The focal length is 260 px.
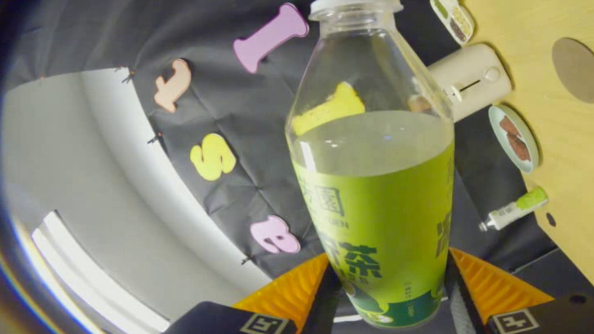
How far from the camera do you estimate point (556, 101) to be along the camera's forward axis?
28.1cm

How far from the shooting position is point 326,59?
76 mm

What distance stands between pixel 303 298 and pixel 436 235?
6.3 centimetres

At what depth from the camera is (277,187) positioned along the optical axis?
99.6 centimetres

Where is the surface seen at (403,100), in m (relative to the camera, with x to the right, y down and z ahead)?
(0.030, -0.022, 0.069)

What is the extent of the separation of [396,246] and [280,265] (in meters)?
1.25

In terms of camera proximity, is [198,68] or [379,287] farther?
[198,68]

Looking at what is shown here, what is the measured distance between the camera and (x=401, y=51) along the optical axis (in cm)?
7.2

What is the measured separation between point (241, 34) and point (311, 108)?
93.0 centimetres

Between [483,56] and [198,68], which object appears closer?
[483,56]

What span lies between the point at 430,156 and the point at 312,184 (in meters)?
0.04

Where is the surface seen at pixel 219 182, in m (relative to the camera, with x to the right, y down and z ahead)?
(-0.340, 0.078, 1.099)

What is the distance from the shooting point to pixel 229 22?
81.8 centimetres

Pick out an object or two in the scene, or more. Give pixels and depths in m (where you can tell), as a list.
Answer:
- small green-capped tube (514, 210): 0.497 m
- white wall (76, 186)
- round brown coaster (579, 70): 0.169 m
- clear plastic bottle (374, 170)
- cream toaster-like box (472, 79): 0.401 m
- green-rimmed plate (515, 138): 0.478 m

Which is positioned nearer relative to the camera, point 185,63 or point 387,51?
point 387,51

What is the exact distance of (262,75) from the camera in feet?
2.81

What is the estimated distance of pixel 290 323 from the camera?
0.08m

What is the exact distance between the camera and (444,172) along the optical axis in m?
0.08
